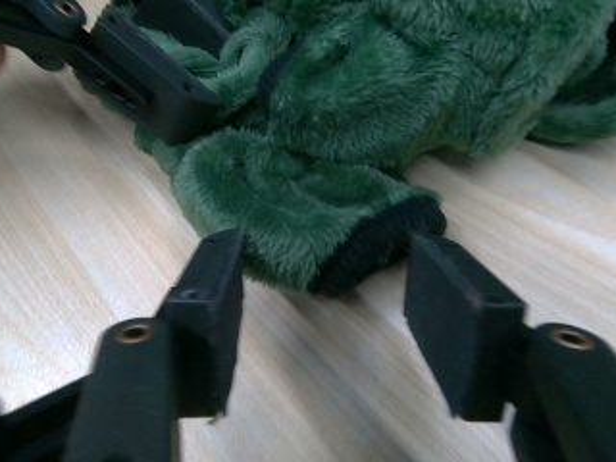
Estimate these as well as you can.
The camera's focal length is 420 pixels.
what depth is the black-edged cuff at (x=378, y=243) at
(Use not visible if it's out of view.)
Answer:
0.104 meters
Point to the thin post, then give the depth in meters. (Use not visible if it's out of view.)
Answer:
not visible
